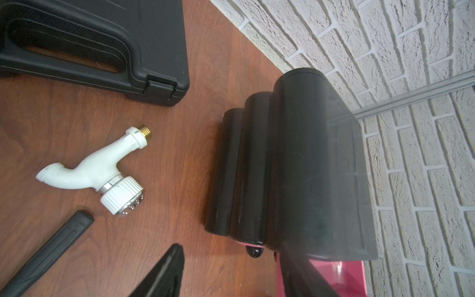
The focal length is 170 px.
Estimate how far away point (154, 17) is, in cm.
20.2
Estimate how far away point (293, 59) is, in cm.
52.1
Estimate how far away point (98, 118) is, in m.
0.201
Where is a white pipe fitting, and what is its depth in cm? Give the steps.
Location: (96, 173)
Edge pixels: (92, 153), (120, 213)
Size in the image = sqrt((120 - 92)**2 + (213 - 153)**2) = 66 px
True size ~ 6.8 cm
Distance = focal length * true size / size in the image = 170 * 6.8 / 66 = 17.5 cm
